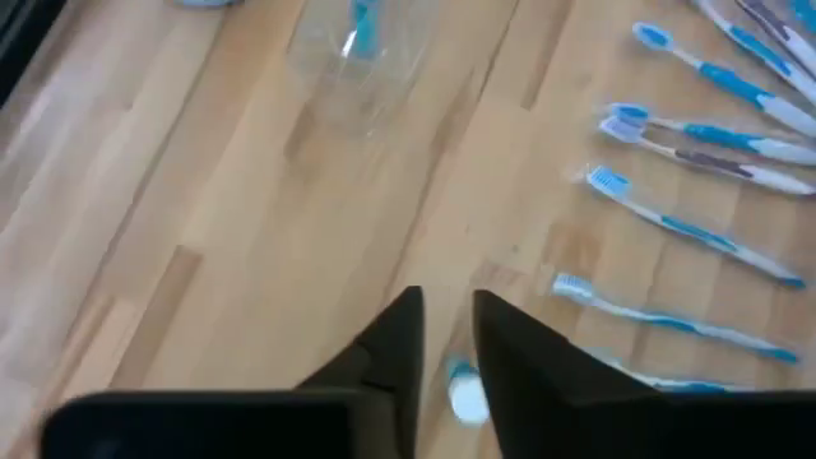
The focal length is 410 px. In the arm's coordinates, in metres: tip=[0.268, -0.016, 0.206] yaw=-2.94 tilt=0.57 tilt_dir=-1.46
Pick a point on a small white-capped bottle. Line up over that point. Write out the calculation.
Small white-capped bottle: at (466, 395)
Spot straight below the gripper: (410, 319)
Gap right in the image ~ 0.025 m
Gap up in the image ~ -0.041 m
Image right, in the arm's axes = (cos(yaw), sin(yaw)) = (cos(-2.94), sin(-2.94)) = (-0.980, -0.200)
Image up, in the arm's axes = (-sin(yaw), cos(yaw)) = (0.200, -0.980)
Move = gap right * image right + gap up * image up = 0.025 * (-0.980, -0.200) + (-0.041) * (0.200, -0.980) = (-0.033, 0.035) m
Target = tip + move = (0.268, -0.016) + (-0.033, 0.035) = (0.235, 0.019) m
Length of the move = sqrt((-0.033)**2 + 0.035**2) = 0.048 m
Already lined up (within 0.02 m)? 0.048 >= 0.02, so no
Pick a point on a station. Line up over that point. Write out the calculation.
Station: at (355, 70)
Spot straight below the gripper: (410, 319)
Gap right in the image ~ -0.047 m
Gap up in the image ~ 0.200 m
Image right, in the arm's axes = (cos(yaw), sin(yaw)) = (cos(-2.94), sin(-2.94)) = (-0.980, -0.200)
Image up, in the arm's axes = (-sin(yaw), cos(yaw)) = (0.200, -0.980)
Move = gap right * image right + gap up * image up = -0.047 * (-0.980, -0.200) + 0.200 * (0.200, -0.980) = (0.086, -0.187) m
Target = tip + move = (0.268, -0.016) + (0.086, -0.187) = (0.354, -0.203) m
Length of the move = sqrt(0.086**2 + (-0.187)**2) = 0.206 m
Already lined up (within 0.02 m)? 0.206 >= 0.02, so no
